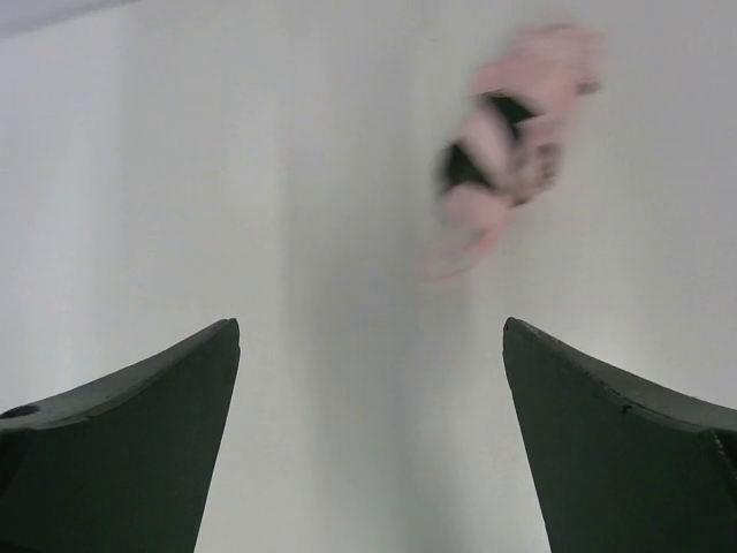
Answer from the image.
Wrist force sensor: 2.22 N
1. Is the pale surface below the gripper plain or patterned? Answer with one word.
Plain
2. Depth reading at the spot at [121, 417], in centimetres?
8.0
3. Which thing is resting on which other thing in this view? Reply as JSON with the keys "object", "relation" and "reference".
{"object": "pink and black item", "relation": "on", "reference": "pale surface"}
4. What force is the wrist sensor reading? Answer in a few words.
2.22 N
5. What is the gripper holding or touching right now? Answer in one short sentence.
The gripper isn't holding anything.
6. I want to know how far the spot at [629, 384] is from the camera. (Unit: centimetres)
9.1
